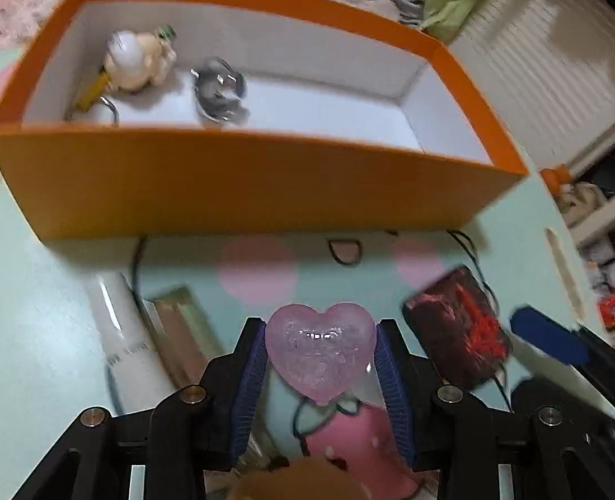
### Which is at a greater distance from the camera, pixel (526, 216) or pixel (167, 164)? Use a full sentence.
When pixel (526, 216) and pixel (167, 164) are compared by camera distance, the farther is pixel (526, 216).

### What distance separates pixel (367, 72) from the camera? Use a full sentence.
The z-distance from the camera to pixel (367, 72) is 235 mm.

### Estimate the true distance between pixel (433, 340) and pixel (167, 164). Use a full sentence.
The 3D distance between pixel (433, 340) and pixel (167, 164) comes to 136 mm.

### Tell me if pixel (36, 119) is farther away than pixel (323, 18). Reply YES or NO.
NO.

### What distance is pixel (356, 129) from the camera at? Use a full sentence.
In camera coordinates, pixel (356, 129) has a depth of 227 mm.

